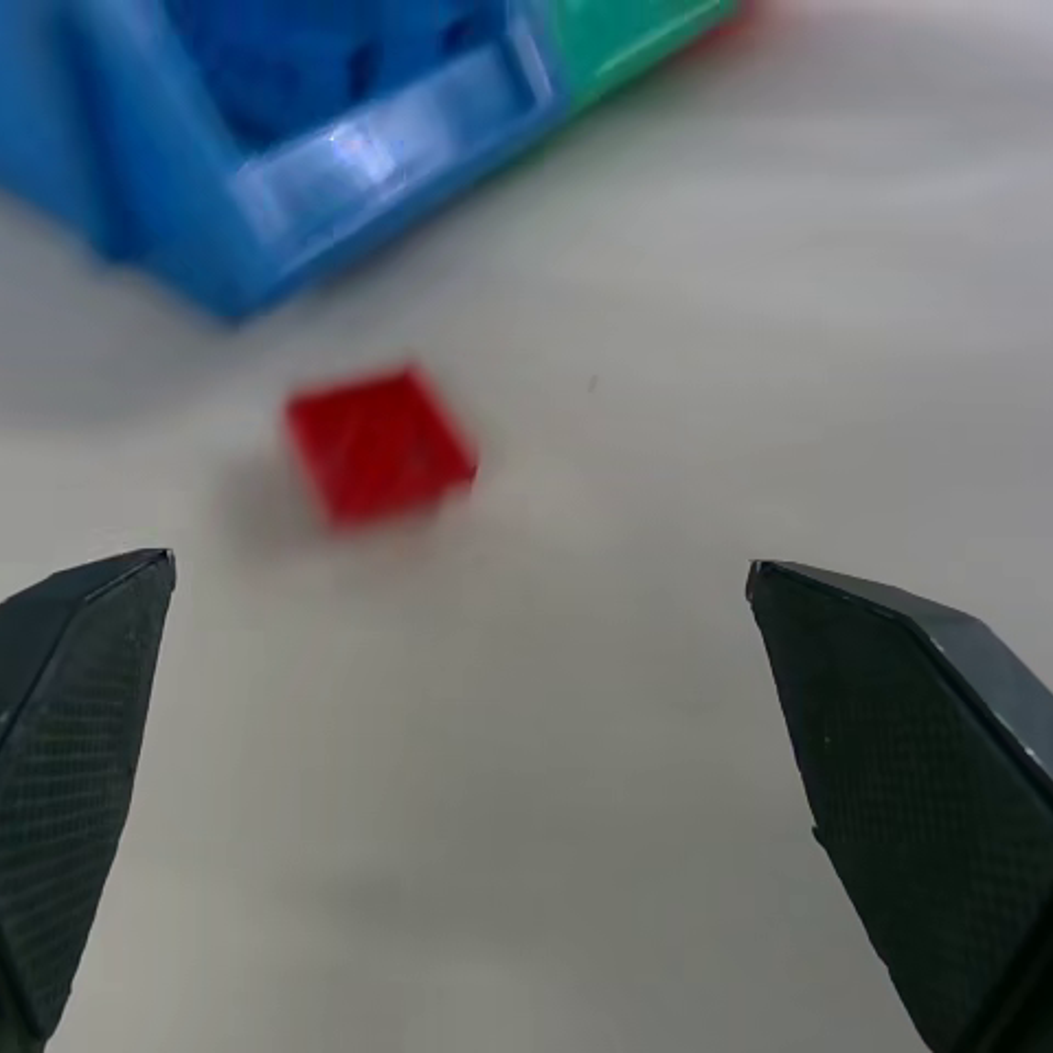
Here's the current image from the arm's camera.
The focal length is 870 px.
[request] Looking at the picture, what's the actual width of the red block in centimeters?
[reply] My estimate is 3.3 cm.
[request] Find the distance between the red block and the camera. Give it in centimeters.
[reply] Roughly 17.4 cm from the viewpoint.
